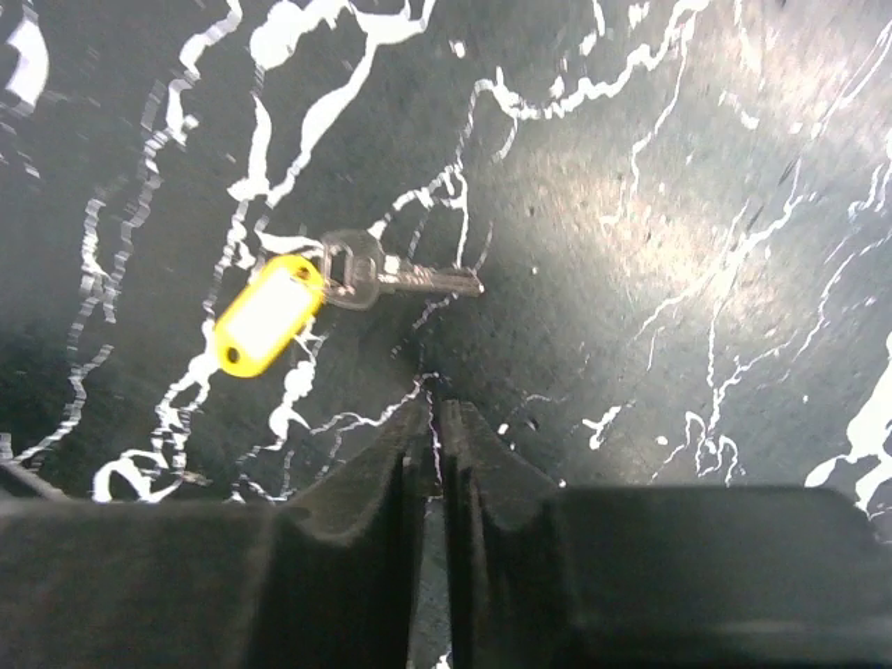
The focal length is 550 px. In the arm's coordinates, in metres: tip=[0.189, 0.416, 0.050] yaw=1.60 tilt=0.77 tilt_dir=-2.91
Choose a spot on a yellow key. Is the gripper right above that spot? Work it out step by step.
Yellow key: pixel (328, 291)
Going straight down, the gripper lands at: (437, 378)
Gap right in the image: about -0.036 m
Gap up in the image: about 0.028 m
Image right, in the arm's axes = (cos(yaw), sin(yaw)) = (cos(1.60), sin(1.60)) = (-0.029, 1.000)
Image up, in the arm's axes = (-sin(yaw), cos(yaw)) = (-1.000, -0.029)
Move = gap right * image right + gap up * image up = -0.036 * (-0.029, 1.000) + 0.028 * (-1.000, -0.029) = (-0.027, -0.037) m
Goal = tip + move = (0.189, 0.416) + (-0.027, -0.037) = (0.162, 0.379) m
Length of the move = sqrt((-0.027)^2 + (-0.037)^2) = 0.046 m
Lined up (within 0.02 m)? 0.046 >= 0.02, so no
